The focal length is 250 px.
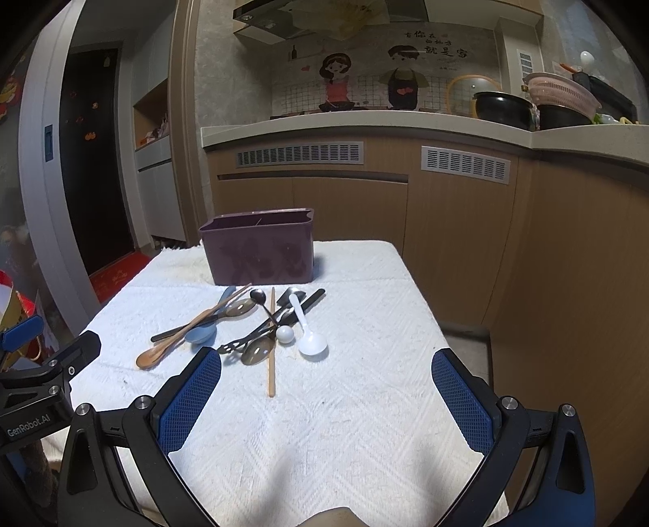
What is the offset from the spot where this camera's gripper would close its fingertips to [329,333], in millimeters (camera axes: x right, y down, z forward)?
(5, 36, 178)

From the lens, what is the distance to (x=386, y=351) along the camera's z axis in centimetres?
27.5

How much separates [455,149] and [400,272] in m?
0.495

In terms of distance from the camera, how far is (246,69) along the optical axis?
103.9cm

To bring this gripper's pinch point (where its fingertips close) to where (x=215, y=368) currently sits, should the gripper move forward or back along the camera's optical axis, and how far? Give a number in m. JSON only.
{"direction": "back", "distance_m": 0.029}

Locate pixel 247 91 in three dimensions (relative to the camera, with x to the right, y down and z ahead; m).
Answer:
(-0.456, -1.072, 1.119)

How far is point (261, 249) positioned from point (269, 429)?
26.2cm

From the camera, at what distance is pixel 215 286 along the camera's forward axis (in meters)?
0.409

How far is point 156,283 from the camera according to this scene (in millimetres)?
422

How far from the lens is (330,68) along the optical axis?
1.083 metres

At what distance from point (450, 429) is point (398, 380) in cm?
7.9

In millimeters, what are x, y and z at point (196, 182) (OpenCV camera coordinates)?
(-621, -447, 1035)

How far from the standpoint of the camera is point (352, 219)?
0.890 meters

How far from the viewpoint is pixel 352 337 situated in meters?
0.300

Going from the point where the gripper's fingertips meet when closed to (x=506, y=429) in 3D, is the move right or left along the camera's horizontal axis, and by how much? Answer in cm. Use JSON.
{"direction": "right", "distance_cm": 5.3}

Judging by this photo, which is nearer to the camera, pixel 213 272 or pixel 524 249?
pixel 213 272

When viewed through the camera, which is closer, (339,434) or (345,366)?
(339,434)

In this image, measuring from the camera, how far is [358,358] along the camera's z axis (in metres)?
0.269

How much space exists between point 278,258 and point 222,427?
0.261 meters

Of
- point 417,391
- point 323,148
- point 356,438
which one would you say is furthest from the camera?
point 323,148

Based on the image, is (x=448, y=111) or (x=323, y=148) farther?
(x=448, y=111)

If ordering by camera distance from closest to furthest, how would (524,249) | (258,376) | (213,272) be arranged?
(258,376)
(213,272)
(524,249)

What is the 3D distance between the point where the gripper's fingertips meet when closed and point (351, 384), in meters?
0.133

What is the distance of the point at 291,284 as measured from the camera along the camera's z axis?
40.9 centimetres

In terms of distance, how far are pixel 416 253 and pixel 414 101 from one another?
85.3cm

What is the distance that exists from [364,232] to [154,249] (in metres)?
2.062

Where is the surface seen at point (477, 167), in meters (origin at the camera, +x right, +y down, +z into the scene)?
(0.464, -0.328, 0.609)
